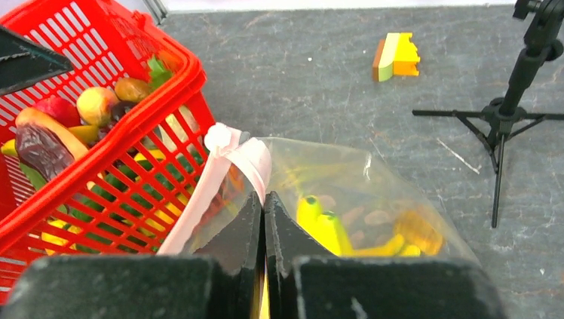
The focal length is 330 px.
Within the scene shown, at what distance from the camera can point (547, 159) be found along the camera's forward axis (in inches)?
15.80

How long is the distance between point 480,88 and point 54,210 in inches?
21.29

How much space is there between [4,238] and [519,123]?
0.543m

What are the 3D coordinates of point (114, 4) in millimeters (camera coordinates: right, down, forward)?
(-226, -210, 428)

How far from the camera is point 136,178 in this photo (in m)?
0.333

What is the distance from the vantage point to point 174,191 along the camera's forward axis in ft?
1.223

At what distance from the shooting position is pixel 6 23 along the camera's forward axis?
50.0 cm

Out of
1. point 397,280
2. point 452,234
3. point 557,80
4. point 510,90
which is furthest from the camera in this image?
point 557,80

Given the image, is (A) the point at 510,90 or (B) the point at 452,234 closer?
(A) the point at 510,90

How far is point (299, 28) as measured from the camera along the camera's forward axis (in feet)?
2.204

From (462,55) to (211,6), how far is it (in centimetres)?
59.6

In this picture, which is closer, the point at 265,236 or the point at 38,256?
the point at 265,236

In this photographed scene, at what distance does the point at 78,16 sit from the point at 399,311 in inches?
27.20

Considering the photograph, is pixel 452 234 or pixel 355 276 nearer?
pixel 355 276

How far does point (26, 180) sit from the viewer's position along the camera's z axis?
0.513 meters

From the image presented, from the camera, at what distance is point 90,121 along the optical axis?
58.4 cm

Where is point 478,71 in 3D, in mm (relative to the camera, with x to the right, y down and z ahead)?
(292, -131, 497)

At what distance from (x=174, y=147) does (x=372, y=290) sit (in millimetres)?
340

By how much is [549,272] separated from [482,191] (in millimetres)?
101

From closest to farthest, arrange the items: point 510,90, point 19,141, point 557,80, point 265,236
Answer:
point 265,236 < point 510,90 < point 557,80 < point 19,141

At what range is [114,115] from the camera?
57.9 cm

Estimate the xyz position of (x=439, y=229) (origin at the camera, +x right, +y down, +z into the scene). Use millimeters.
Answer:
(178, 80, 376)

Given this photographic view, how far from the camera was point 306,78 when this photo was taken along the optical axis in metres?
0.586
